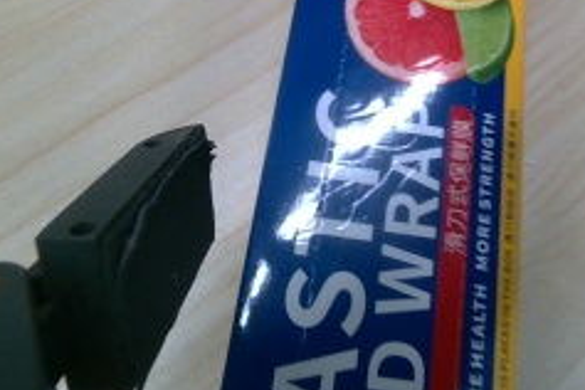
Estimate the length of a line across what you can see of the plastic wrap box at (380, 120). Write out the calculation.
Real size ≈ 5.0 cm
Opposite edges: (272, 119), (519, 123)
Size in the image = √((519 − 272)² + (123 − 119)²) = 247 px
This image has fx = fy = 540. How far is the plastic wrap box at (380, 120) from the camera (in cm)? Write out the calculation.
Distance from the camera = focal length × real size / size in the image = 540 × 5.0 / 247 = 10.9 cm
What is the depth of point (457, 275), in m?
0.097
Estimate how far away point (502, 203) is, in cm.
10.3
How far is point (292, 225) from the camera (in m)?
0.097
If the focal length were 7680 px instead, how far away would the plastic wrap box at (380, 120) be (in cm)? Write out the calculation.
Distance from the camera = focal length × real size / size in the image = 7680 × 5.0 / 247 = 155.5 cm
